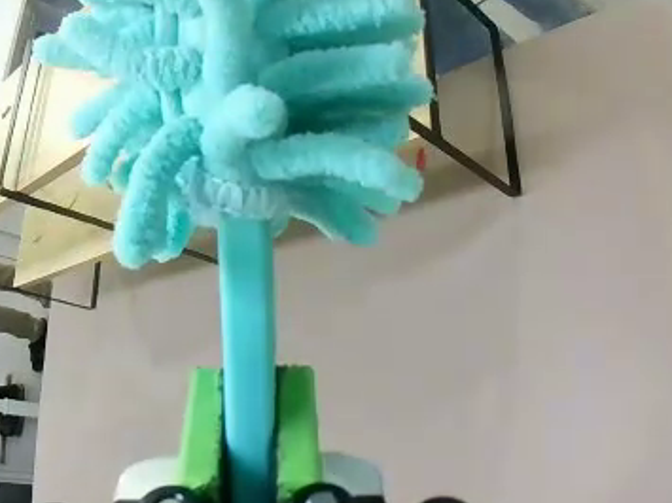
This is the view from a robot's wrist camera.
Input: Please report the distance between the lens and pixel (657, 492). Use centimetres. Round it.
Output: 51 cm
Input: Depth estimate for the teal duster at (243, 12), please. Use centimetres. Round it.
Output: 10 cm
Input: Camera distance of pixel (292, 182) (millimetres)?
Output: 115 mm
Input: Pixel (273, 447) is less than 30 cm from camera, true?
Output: yes
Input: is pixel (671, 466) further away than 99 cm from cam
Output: no
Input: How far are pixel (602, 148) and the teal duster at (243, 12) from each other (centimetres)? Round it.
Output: 58 cm
